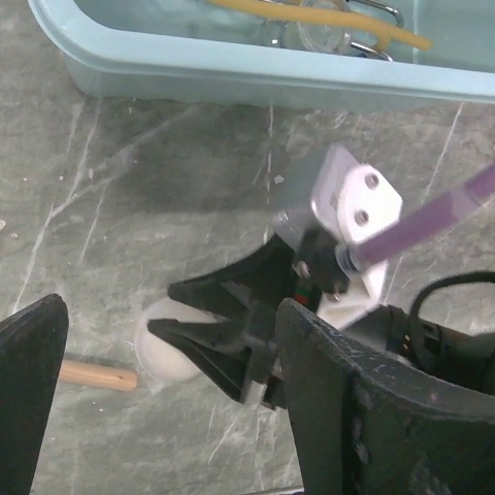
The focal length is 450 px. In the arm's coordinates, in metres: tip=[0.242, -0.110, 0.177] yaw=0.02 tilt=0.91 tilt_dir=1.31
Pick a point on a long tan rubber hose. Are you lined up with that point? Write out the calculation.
Long tan rubber hose: at (413, 40)
Where the gripper would land, going straight down: (98, 267)
Error right in the image ≈ 0.197 m
Error up in the image ≈ 0.155 m
Image right, in the arm's axes = (cos(yaw), sin(yaw)) = (cos(0.02), sin(0.02)) = (1.000, 0.020)
Image up, in the arm's axes = (-sin(yaw), cos(yaw)) = (-0.020, 1.000)
Move = error right × image right + error up × image up = 0.197 × (1.000, 0.020) + 0.155 × (-0.020, 1.000) = (0.194, 0.159) m
New position = tip + move = (0.242, -0.110) + (0.194, 0.159) = (0.436, 0.049) m
Length of the move = √(0.194² + 0.159²) = 0.251 m
Lined up (within 0.02 m)? 0.251 ≥ 0.02, so no
